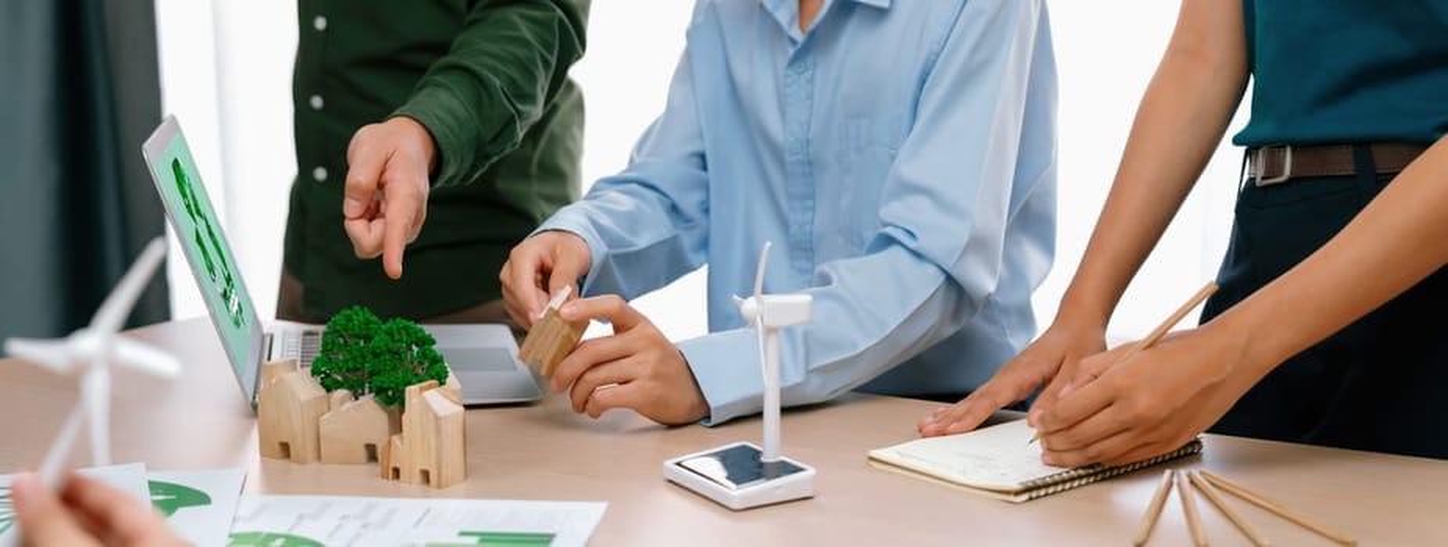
> Is the wooden pencil at pixel (x=1161, y=330) more distant from the camera than 7 feet?
A: No
B: Yes
A
> What's the z-distance of the wind turbine model at pixel (x=748, y=458) from the camera?
A: 4.2 feet
B: 6.4 feet
A
> From this vantage point, how far off is the miniature green tree model at pixel (x=376, y=357)?
A: 2.9 feet
B: 4.3 feet
C: 1.4 feet
D: 2.0 feet
B
